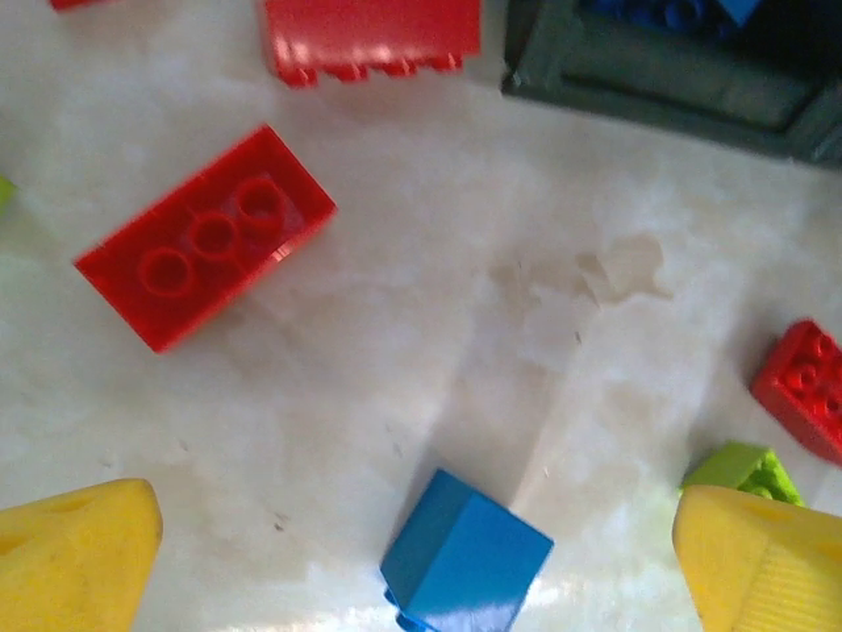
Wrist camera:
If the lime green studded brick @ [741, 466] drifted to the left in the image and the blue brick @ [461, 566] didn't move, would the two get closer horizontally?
yes
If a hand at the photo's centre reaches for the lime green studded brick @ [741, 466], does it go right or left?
right
